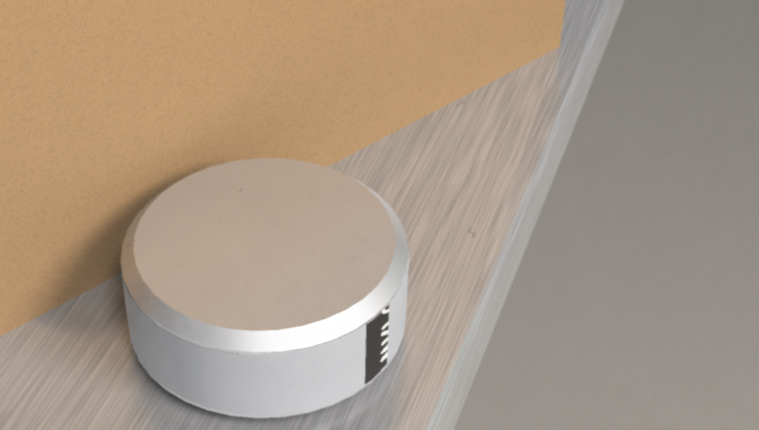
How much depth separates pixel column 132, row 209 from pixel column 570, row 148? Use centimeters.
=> 129
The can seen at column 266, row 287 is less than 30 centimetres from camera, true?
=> nope
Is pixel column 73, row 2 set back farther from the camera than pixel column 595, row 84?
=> nope
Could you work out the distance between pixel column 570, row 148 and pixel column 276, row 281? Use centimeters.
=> 136
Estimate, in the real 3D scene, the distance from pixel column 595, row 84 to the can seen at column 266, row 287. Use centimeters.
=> 148
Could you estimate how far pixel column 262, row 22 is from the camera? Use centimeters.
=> 44
